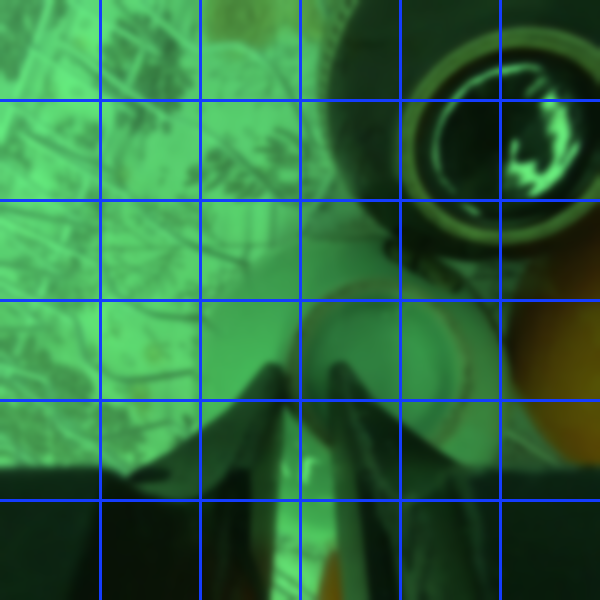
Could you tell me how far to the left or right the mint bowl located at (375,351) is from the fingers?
Right 2.0 centimetres
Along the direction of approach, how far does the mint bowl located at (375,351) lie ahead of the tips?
0.9 centimetres
